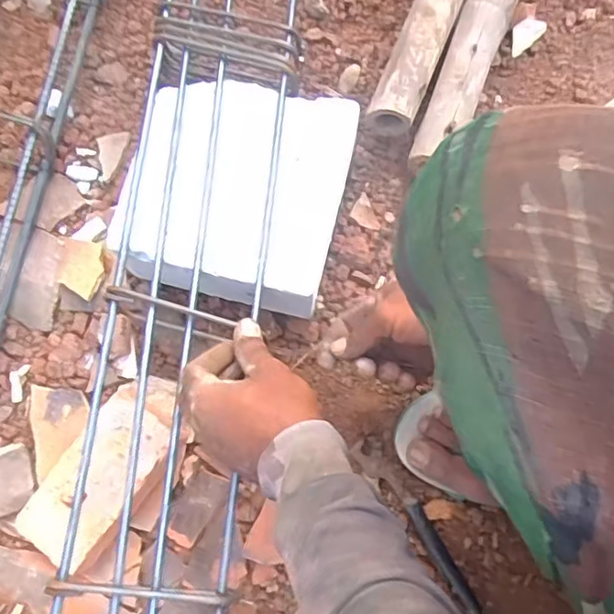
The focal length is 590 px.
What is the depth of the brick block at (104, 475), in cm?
57.2
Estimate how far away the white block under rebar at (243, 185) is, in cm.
59.7
